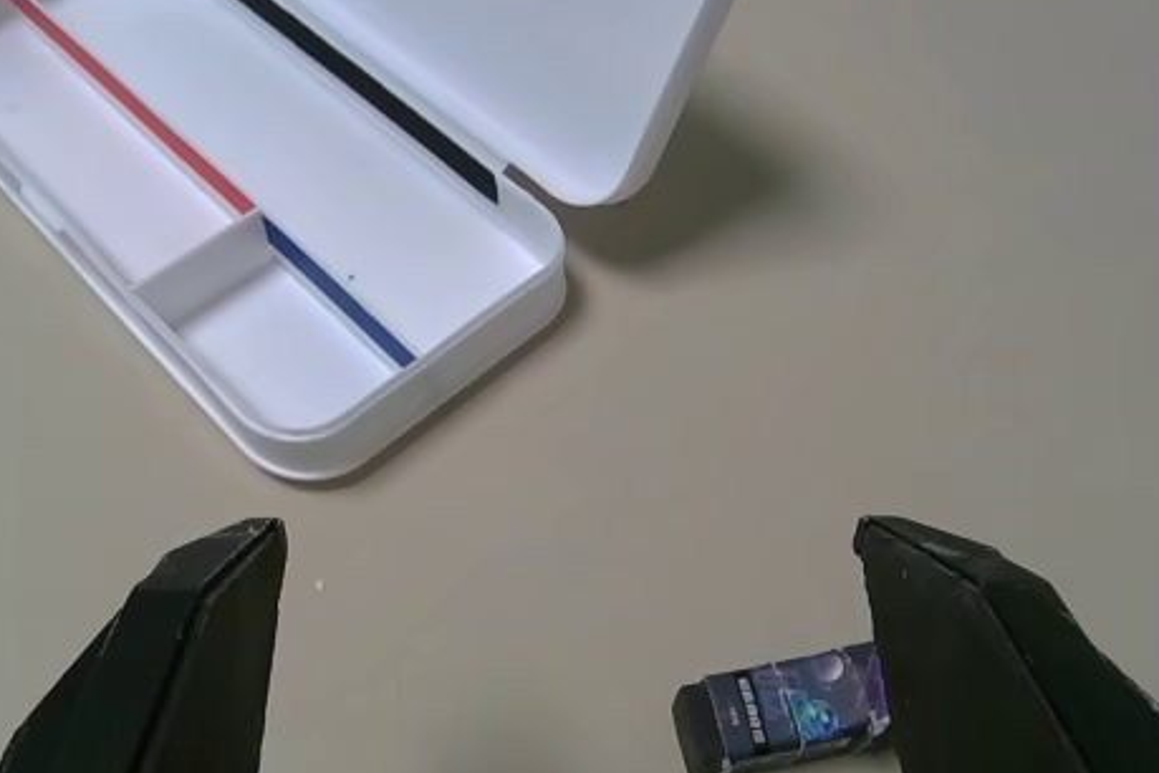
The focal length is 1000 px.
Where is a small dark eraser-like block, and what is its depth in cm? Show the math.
Location: (778, 713)
Opposite edges: (772, 665), (792, 764)
Apparent size = sqrt((792 - 772)^2 + (764 - 665)^2) = 101 px
True size ≈ 1.7 cm
Distance from the camera = focal length * true size / apparent size = 1000 * 1.7 / 101 = 16.8 cm
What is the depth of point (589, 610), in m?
0.193
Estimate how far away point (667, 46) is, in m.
0.180
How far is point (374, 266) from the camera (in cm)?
23.4
